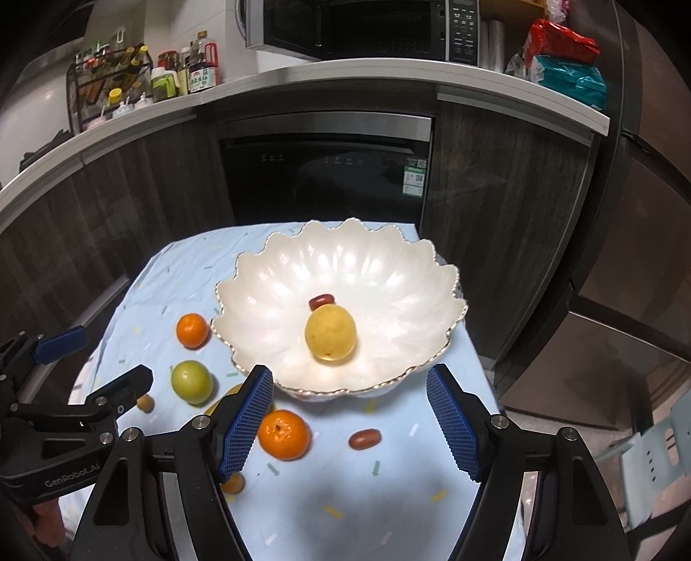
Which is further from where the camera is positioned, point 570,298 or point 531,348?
point 531,348

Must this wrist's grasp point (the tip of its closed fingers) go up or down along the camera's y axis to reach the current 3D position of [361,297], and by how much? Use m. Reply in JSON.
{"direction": "up", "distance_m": 0.036}

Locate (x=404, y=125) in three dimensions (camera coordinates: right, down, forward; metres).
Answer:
(0.107, -0.333, 0.428)

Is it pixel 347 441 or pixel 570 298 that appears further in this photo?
pixel 570 298

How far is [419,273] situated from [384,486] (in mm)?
258

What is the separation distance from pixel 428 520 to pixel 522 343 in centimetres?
59.8

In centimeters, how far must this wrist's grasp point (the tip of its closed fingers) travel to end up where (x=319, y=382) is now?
14.5

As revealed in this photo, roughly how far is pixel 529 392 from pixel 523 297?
27.6 centimetres

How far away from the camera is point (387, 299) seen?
0.36 meters

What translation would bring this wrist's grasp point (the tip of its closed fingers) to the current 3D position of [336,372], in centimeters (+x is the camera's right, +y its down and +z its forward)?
(-1.5, 4.3, 14.5)

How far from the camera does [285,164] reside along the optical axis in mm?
594

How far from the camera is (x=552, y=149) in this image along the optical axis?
0.32 m

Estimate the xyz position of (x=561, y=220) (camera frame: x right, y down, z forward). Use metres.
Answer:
(0.433, -0.158, 0.400)

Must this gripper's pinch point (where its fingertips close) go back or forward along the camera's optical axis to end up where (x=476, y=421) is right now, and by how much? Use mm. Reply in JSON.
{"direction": "back", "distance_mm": 56}

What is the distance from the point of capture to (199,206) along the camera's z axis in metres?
0.69

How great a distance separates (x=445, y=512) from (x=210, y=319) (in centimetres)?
36.7

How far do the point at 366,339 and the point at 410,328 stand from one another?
0.181ft

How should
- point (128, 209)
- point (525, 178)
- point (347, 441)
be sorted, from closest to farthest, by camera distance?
point (347, 441) → point (525, 178) → point (128, 209)

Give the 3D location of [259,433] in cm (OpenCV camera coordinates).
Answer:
(-7.9, 12.0, 20.4)

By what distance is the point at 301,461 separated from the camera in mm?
209

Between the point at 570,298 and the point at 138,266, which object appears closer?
the point at 570,298

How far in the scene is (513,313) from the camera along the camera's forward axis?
0.59 meters

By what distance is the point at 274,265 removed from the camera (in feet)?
1.21

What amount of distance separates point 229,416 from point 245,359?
176mm

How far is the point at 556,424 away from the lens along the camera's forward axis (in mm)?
615

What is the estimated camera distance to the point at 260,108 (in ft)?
1.65

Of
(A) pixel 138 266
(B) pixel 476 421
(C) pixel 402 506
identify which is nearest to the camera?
(B) pixel 476 421
